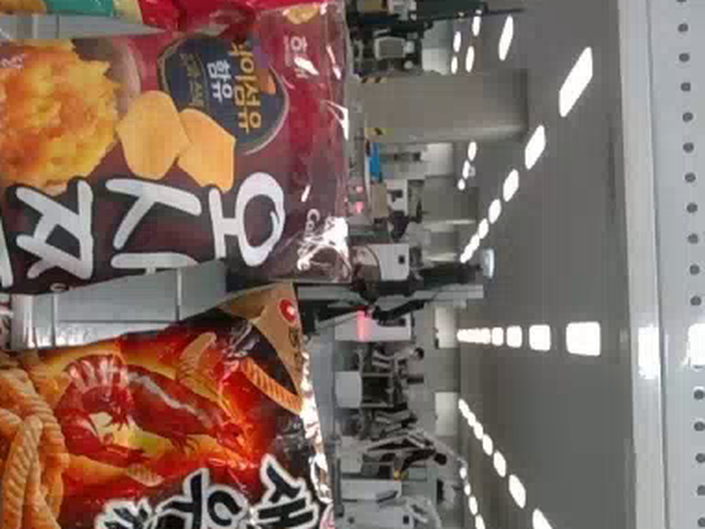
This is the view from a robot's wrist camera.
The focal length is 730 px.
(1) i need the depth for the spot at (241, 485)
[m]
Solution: around 0.344 metres
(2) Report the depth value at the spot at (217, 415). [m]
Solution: around 0.344 metres
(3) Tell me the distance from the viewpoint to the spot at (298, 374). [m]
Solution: around 0.389 metres
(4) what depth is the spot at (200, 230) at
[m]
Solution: around 0.354 metres
